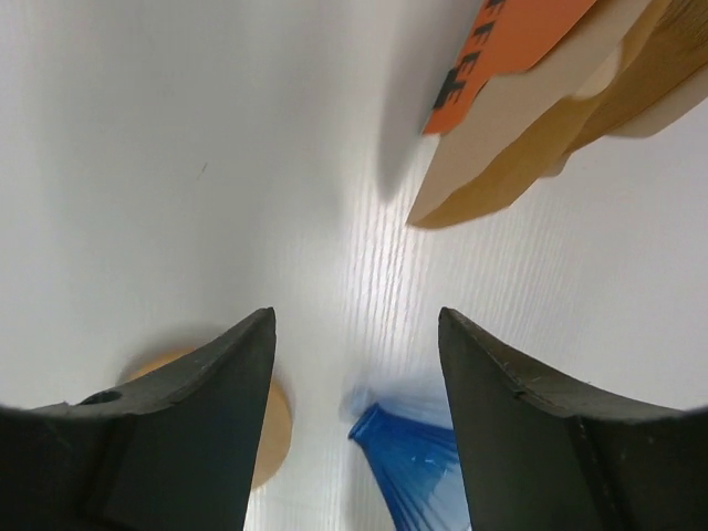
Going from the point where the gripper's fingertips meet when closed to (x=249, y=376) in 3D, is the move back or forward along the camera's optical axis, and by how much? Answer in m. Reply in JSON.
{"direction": "back", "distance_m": 0.038}

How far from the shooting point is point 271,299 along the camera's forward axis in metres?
0.27

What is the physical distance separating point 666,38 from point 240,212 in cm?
21.4

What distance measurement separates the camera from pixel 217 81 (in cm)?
23.2

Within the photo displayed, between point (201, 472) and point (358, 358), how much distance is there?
21.8cm

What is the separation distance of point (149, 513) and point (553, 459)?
61 millimetres

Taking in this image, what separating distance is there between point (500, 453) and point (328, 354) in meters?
0.21

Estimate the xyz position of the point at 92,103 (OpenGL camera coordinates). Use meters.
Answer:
(-0.143, 0.088, -0.229)

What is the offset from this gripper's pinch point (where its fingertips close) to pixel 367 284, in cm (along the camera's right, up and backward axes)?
(0.7, 0.6, -12.8)

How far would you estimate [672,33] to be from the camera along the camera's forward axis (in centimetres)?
15.7

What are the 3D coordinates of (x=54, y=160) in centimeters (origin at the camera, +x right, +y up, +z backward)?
(-16.8, 5.9, -23.6)

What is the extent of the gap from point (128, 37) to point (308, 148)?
107mm

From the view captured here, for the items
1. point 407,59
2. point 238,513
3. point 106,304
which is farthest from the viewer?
point 106,304

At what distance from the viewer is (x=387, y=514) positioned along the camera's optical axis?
0.34 meters

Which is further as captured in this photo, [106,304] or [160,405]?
[106,304]

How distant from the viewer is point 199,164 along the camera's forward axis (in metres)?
0.24

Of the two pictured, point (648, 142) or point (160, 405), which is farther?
point (648, 142)

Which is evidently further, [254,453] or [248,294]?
[248,294]

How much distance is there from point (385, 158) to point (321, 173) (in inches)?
1.52

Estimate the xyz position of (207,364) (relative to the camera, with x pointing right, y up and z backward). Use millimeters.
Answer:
(-33, -21, -93)

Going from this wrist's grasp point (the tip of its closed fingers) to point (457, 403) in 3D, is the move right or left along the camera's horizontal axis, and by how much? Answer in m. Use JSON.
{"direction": "right", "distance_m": 0.028}

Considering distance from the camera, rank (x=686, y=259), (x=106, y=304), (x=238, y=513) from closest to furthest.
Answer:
(x=238, y=513), (x=106, y=304), (x=686, y=259)

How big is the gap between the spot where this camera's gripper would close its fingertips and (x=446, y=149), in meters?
0.10

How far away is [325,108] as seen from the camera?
9.55 inches

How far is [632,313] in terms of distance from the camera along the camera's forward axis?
307 millimetres

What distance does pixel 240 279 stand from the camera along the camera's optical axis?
0.27m

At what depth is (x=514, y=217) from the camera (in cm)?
27.5
